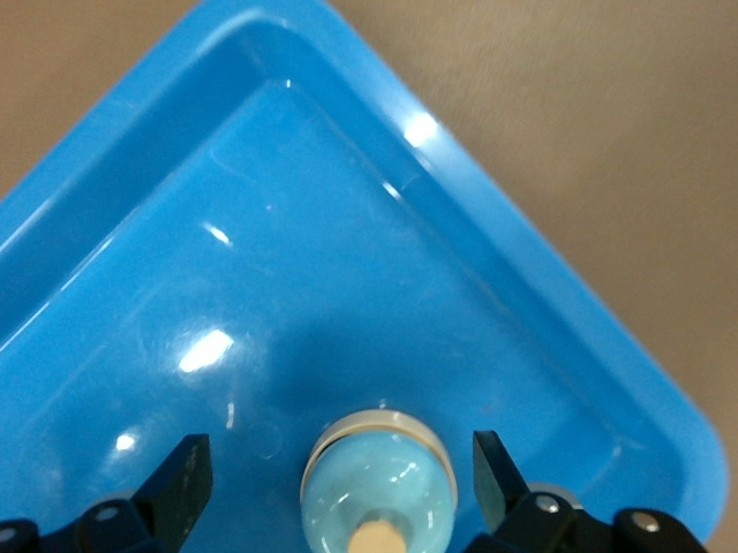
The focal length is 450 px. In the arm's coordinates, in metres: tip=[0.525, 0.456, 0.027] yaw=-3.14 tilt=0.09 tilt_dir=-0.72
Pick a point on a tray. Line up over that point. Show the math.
Tray: pixel (257, 252)
Where the gripper would land: (347, 420)
Gap right in the picture ≈ -0.038 m
Gap up in the picture ≈ 0.070 m
Picture right, in the arm's axes = (cos(yaw), sin(yaw)) = (cos(-3.14), sin(-3.14)) = (-1.000, -0.002)
Picture up, in the arm's axes = (-sin(yaw), cos(yaw)) = (0.002, -1.000)
Move = gap right × picture right + gap up × picture up = -0.038 × (-1.000, -0.002) + 0.070 × (0.002, -1.000) = (0.038, -0.070) m
New position = tip + move = (0.525, 0.456) + (0.038, -0.070) = (0.563, 0.386) m
Length of the move = √(0.038² + (-0.070)²) = 0.080 m
Lined up before the move (within 0.02 m)? 0.080 ≥ 0.02, so no
